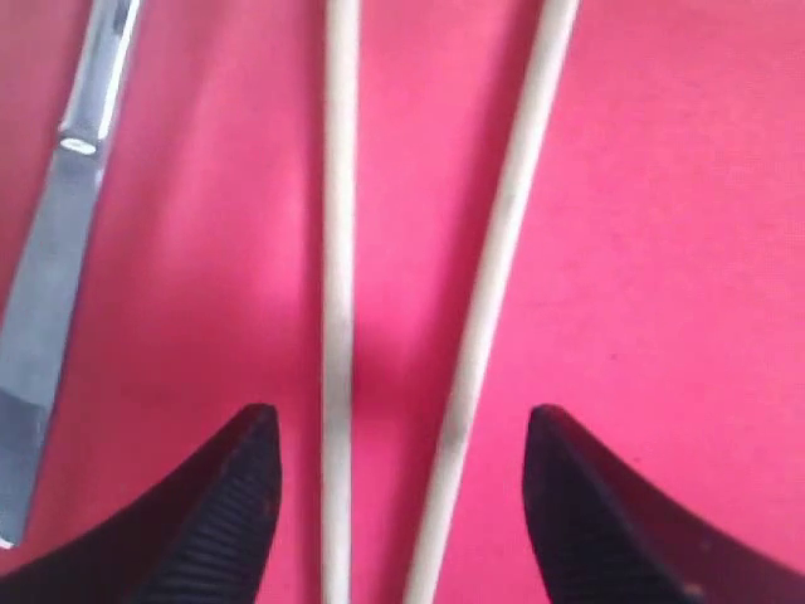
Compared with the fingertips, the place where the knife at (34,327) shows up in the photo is higher.
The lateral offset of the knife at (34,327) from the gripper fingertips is 8.8 centimeters to the left.
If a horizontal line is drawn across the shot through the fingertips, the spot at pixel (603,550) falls below it.
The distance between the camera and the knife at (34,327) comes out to 14.9 centimeters.
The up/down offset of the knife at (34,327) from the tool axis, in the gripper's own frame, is 1.1 centimeters up.
